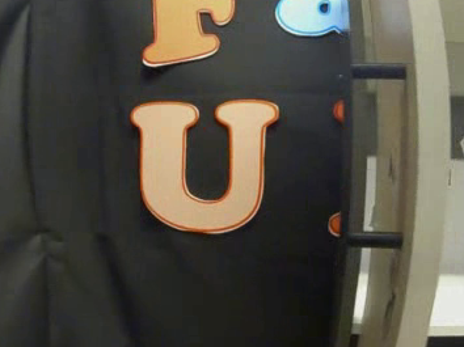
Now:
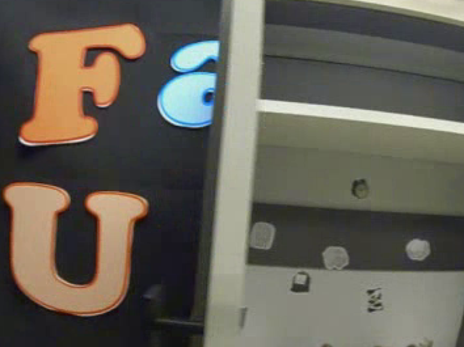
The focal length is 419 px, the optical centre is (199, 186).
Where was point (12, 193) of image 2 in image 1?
[139, 114]
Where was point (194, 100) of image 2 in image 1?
[311, 11]
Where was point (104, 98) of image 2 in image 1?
[222, 17]
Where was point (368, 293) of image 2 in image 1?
out of view
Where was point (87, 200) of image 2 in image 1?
[216, 111]
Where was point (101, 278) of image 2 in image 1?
[235, 189]
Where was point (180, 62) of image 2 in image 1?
out of view
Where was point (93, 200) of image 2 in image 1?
[223, 111]
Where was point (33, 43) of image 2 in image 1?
out of view
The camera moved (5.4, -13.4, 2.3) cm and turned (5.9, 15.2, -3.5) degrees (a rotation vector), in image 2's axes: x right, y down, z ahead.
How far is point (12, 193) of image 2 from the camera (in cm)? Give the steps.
Match in image 1: (139, 114)
Lens distortion: too large to triangulate
Depth: about 95.2 cm
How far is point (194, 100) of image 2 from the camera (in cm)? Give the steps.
Match in image 1: (311, 11)
Lens distortion: too large to triangulate
Depth: about 96.0 cm
